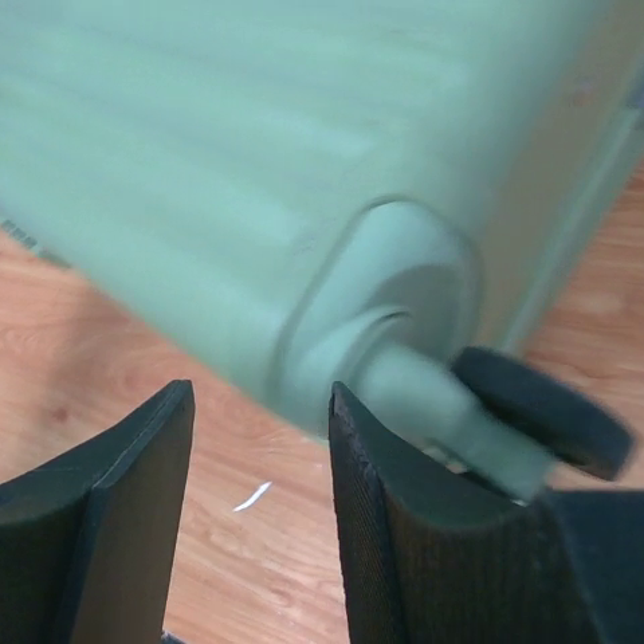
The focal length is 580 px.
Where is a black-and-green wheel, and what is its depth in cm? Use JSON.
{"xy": [540, 409], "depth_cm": 14.5}
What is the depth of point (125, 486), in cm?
8.4
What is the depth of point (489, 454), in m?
0.158
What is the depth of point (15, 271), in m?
0.605
